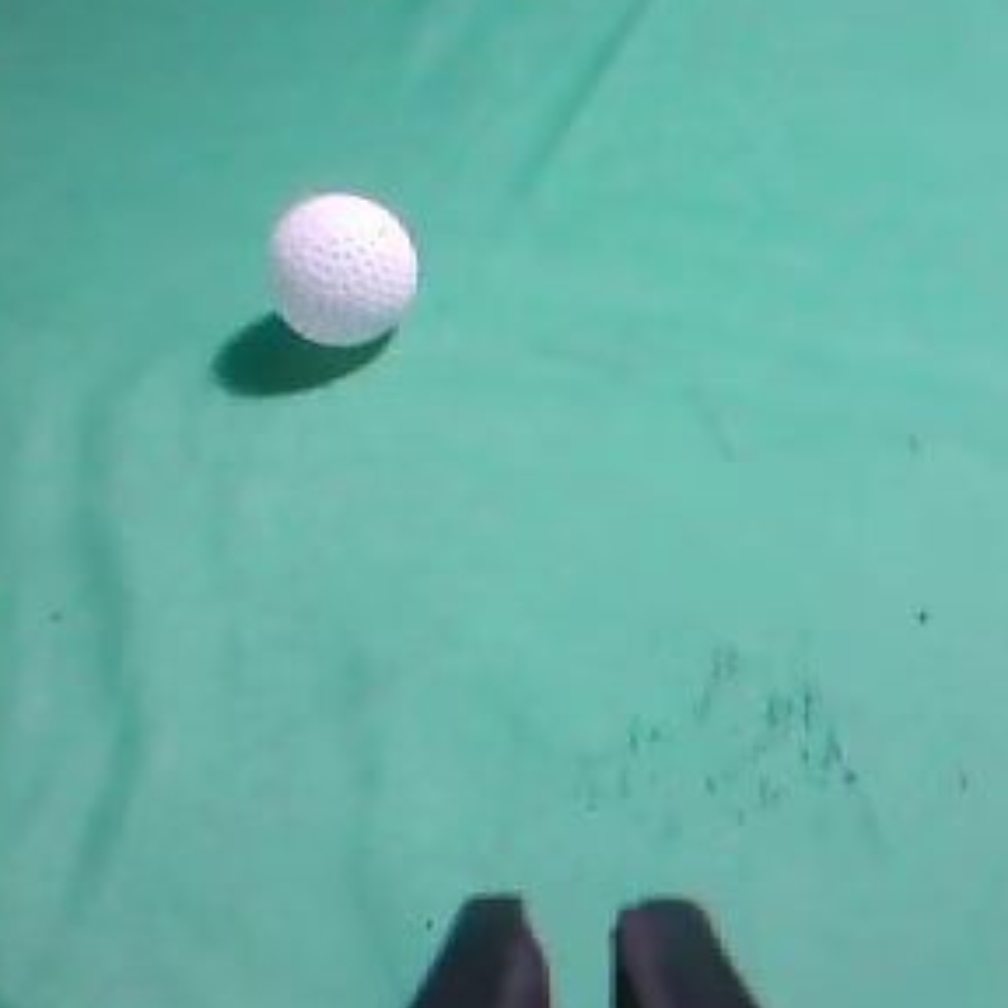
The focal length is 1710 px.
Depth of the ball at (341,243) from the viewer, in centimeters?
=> around 45.1 centimeters
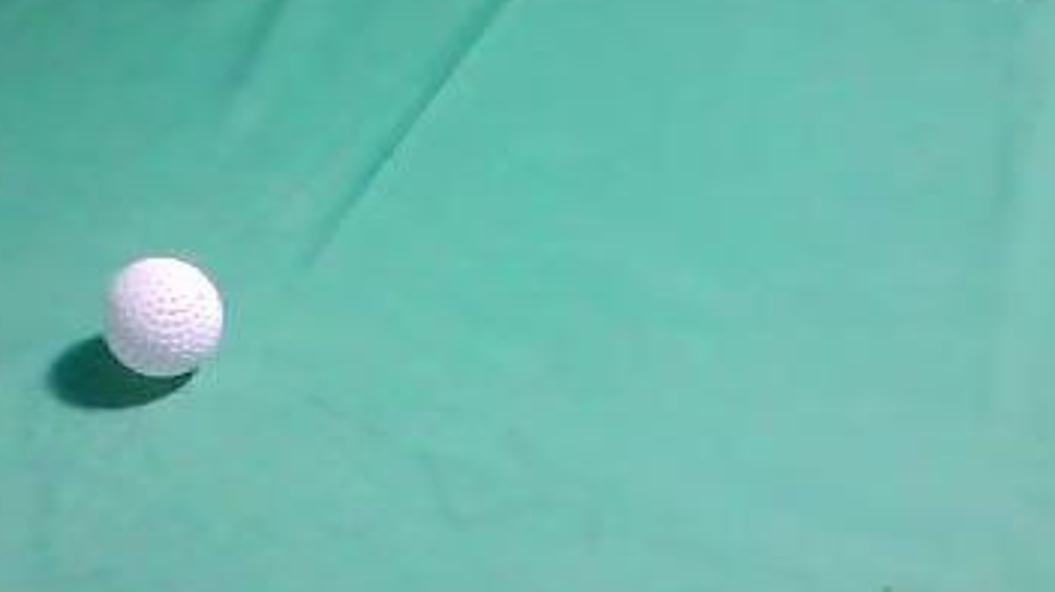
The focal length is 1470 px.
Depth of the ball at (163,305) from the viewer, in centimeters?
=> around 48.8 centimeters
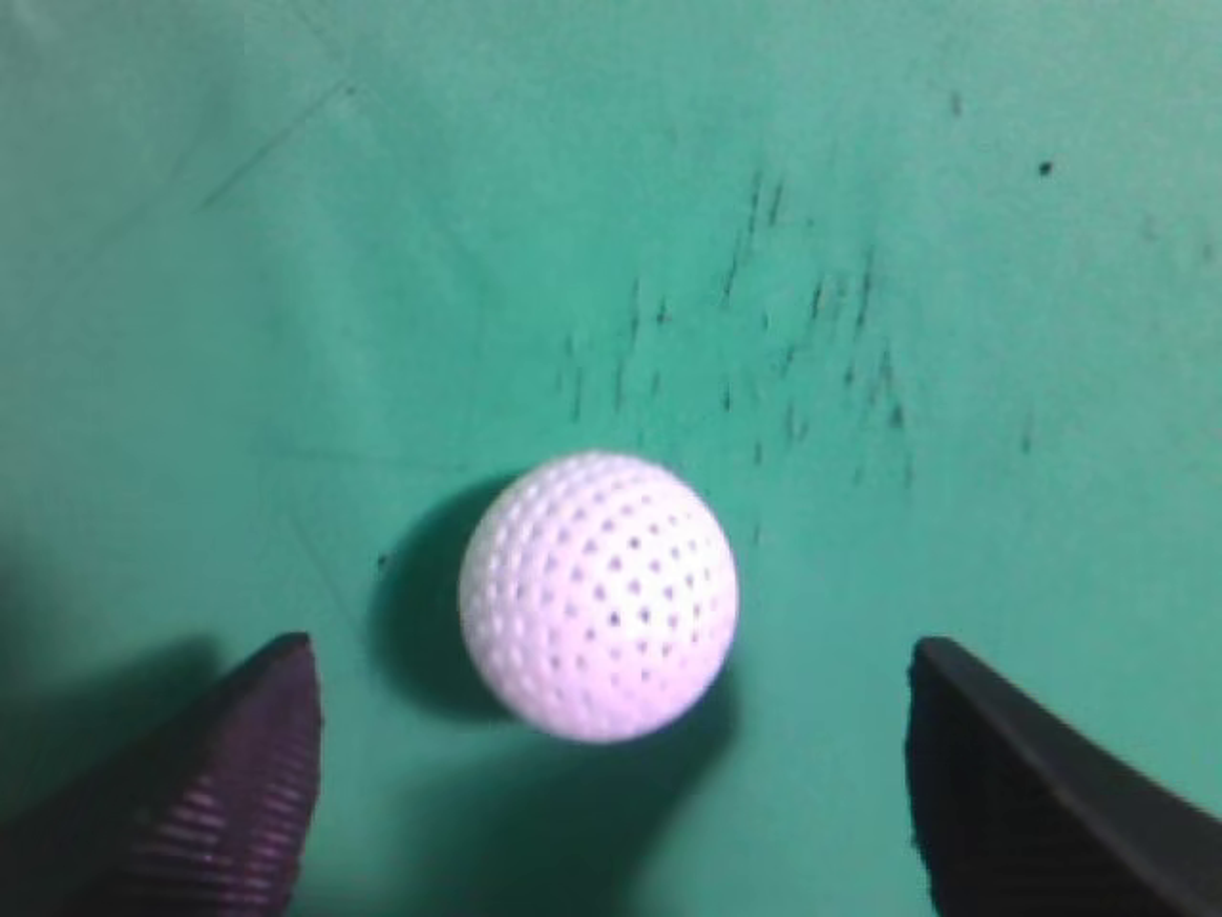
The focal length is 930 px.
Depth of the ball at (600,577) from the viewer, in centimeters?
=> around 12.6 centimeters
